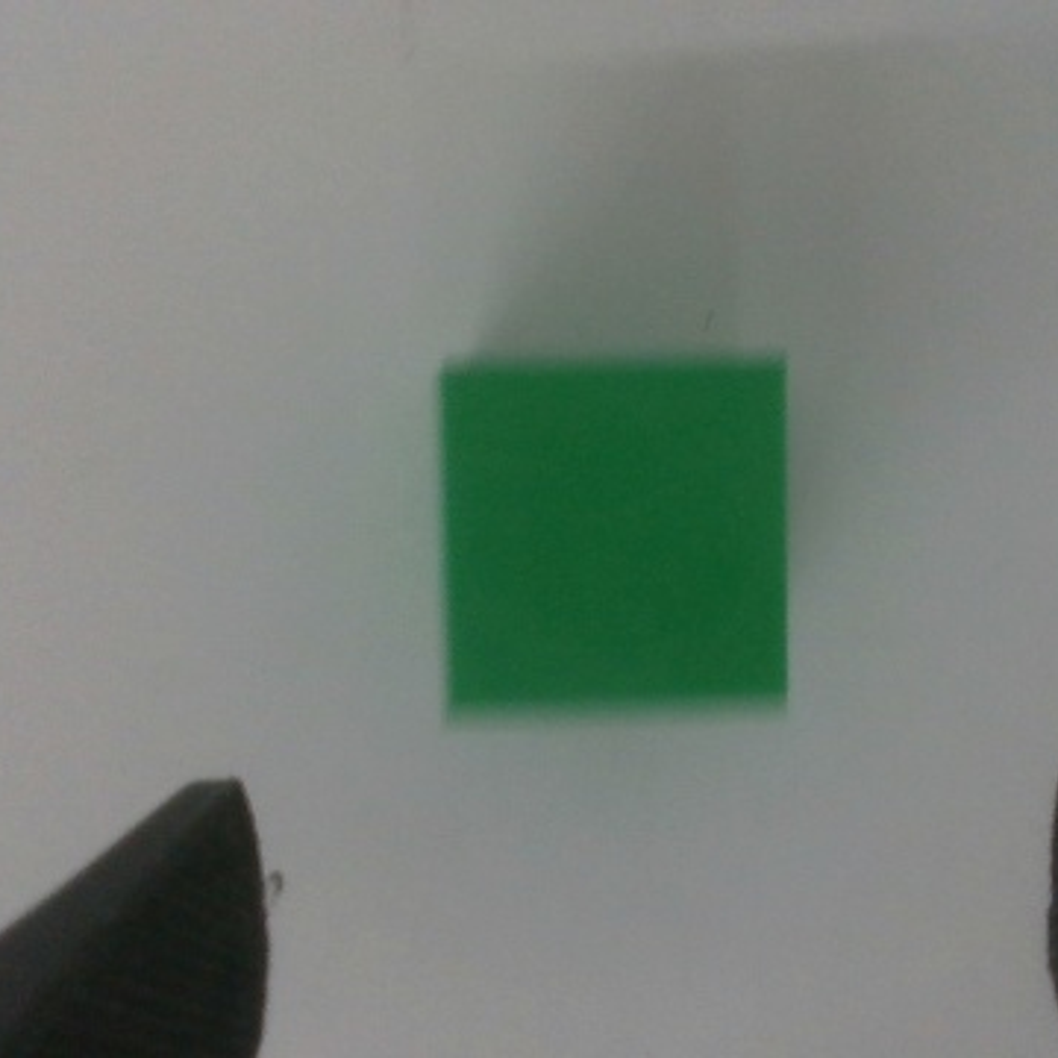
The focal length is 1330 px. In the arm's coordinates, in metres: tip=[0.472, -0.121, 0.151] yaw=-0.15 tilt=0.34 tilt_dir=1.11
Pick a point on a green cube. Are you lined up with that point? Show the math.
Green cube: at (615, 556)
Where the gripper would land: (583, 677)
Gap right in the image ≈ 0.002 m
Gap up in the image ≈ 0.025 m
Image right, in the arm's axes = (cos(yaw), sin(yaw)) = (cos(-0.15), sin(-0.15)) = (0.989, -0.149)
Image up, in the arm's axes = (-sin(yaw), cos(yaw)) = (0.149, 0.989)
Move = gap right * image right + gap up * image up = 0.002 * (0.989, -0.149) + 0.025 * (0.149, 0.989) = (0.006, 0.024) m
Goal = tip + move = (0.472, -0.121) + (0.006, 0.024) = (0.478, -0.097) m
Distance to move = sqrt(0.006^2 + 0.024^2) = 0.025 m
Lined up (within 0.02 m)? 0.025 >= 0.02, so no
